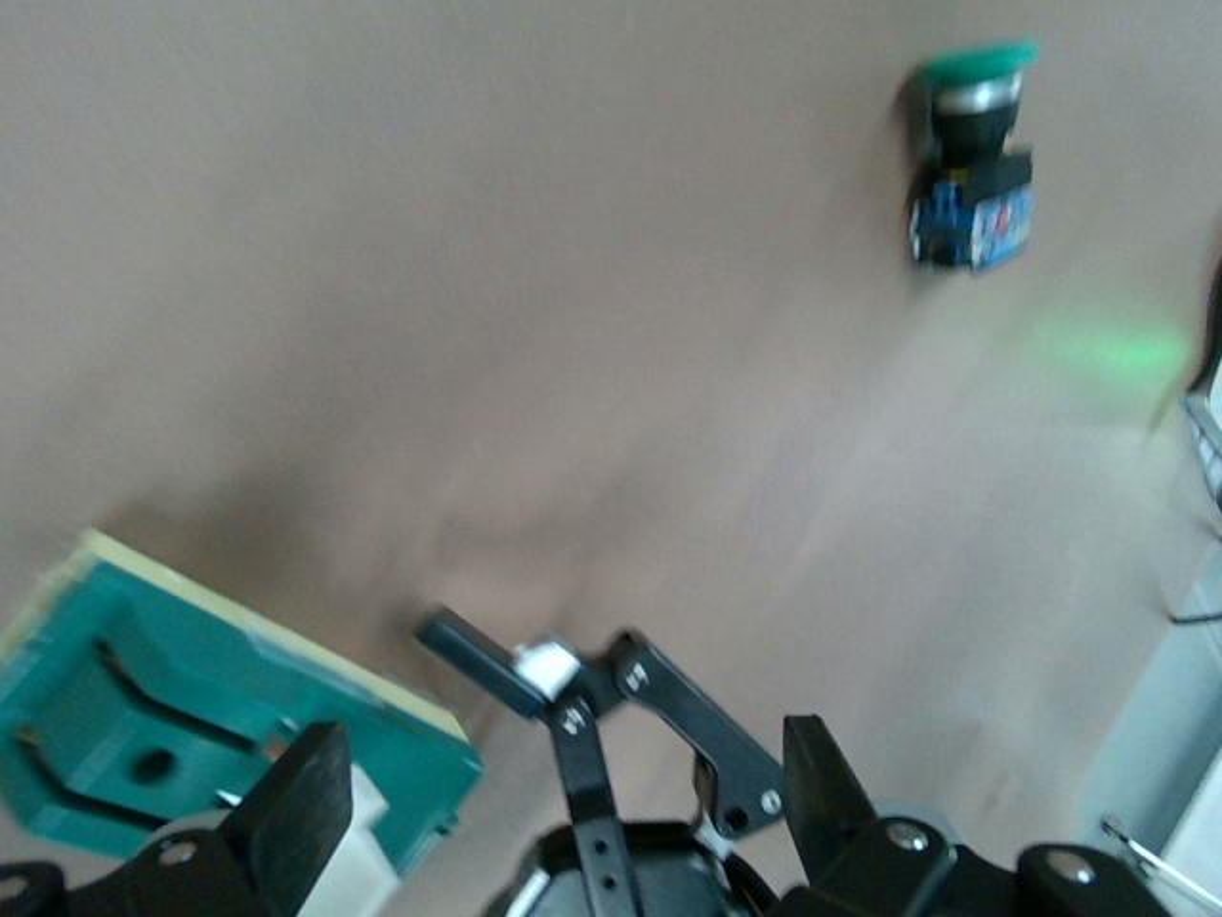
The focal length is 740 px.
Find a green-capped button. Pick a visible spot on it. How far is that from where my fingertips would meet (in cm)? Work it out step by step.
Where the fingertips would meet: at (566, 730), depth ≈ 16.4 cm
Green-capped button: at (976, 163), depth ≈ 26.8 cm
Ahead = object depth - fingertip depth = 26.8 - 16.4 = 10.4 cm
Right of the fingertips ≈ 14.3 cm
Down from the fingertips ≈ -16.9 cm
Straight-line distance = √(ahead² + right² + down²) = √(10.4² + 14.3² + (-16.9)²) = 24.5 cm
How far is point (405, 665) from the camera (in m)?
0.226
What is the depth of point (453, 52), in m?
0.186
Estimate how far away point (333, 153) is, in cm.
17.8
